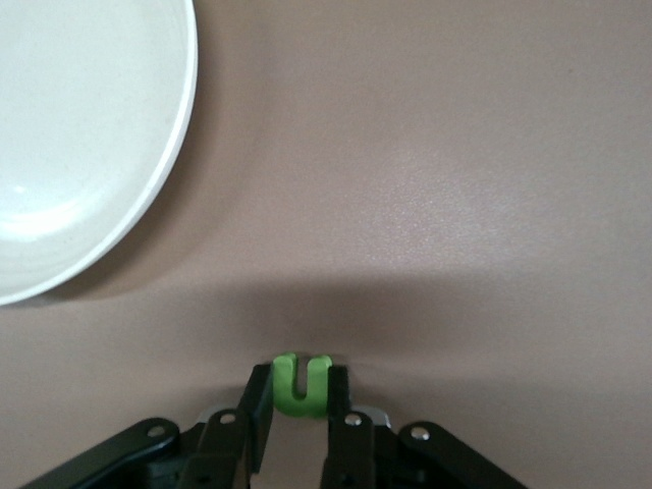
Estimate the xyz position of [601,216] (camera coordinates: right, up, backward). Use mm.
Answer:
(103, 11, -148)

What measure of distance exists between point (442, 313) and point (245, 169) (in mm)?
104

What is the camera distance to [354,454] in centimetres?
9.8

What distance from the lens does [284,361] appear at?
0.511 feet

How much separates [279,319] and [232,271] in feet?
0.10

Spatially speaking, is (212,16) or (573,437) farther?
(212,16)

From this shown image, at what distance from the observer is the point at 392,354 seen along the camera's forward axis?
158 mm

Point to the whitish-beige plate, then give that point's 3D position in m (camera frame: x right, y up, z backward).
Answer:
[121,194], at (-0.094, 0.024, -0.178)

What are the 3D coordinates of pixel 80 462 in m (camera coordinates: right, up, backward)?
(-0.062, -0.054, -0.098)

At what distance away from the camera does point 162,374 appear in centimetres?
17.4

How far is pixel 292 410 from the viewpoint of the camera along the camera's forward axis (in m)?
0.15

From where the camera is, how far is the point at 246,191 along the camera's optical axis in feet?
0.57

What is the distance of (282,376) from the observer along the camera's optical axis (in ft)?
0.50

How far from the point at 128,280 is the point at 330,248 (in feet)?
0.31

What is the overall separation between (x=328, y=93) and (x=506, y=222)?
0.301ft

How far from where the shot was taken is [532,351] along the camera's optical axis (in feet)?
0.49

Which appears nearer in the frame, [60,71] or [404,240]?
[404,240]
